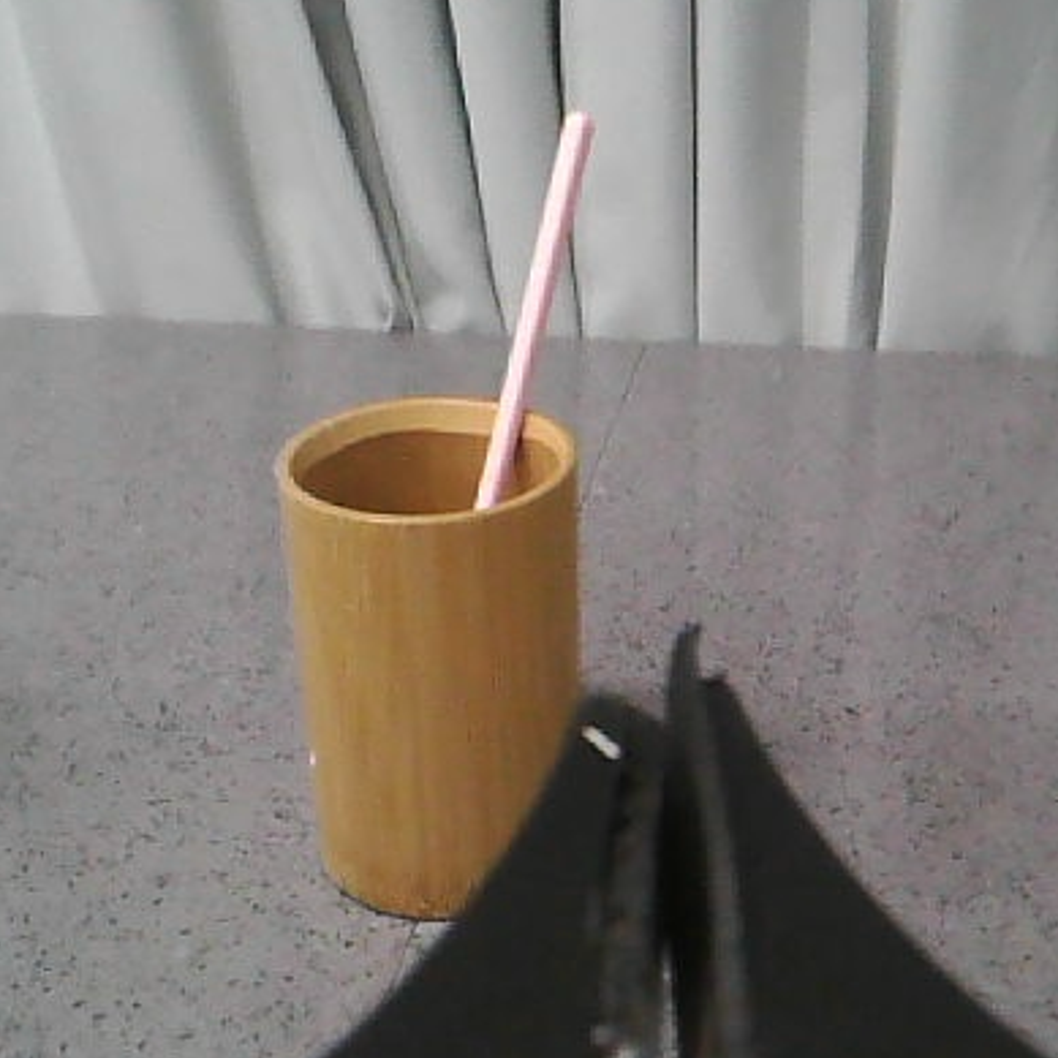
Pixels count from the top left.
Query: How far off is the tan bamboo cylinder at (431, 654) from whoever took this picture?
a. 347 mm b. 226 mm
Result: a.
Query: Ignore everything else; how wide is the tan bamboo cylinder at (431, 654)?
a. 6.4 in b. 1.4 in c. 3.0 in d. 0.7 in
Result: c.
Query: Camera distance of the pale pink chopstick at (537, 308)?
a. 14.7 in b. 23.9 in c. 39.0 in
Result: a.
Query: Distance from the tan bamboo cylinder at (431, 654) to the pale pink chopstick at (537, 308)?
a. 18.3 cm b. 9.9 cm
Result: b.
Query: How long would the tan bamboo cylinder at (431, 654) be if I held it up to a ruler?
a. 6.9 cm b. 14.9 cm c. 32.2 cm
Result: b.
